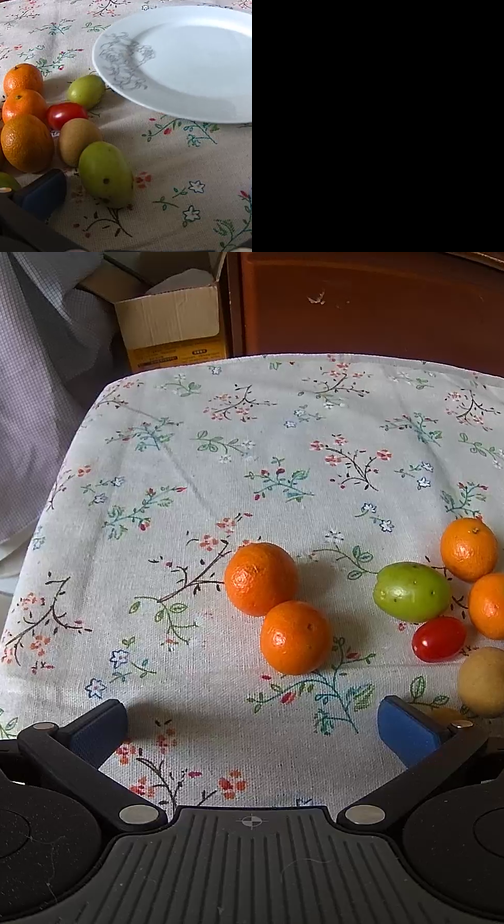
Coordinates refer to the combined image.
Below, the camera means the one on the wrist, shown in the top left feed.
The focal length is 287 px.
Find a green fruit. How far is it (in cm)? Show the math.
Pixel: (105, 174)
Endpoints: (89, 145), (123, 207)
Apparent size = sqrt((123 - 89)^2 + (207 - 145)^2) = 71 px
True size: about 3.6 cm
Distance from the camera = focal length * true size / apparent size = 287 * 3.6 / 71 = 14.6 cm
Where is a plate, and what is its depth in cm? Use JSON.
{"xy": [201, 62], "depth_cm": 24.8}
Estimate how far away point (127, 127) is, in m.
0.190
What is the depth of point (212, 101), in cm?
20.4
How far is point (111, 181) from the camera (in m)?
0.133
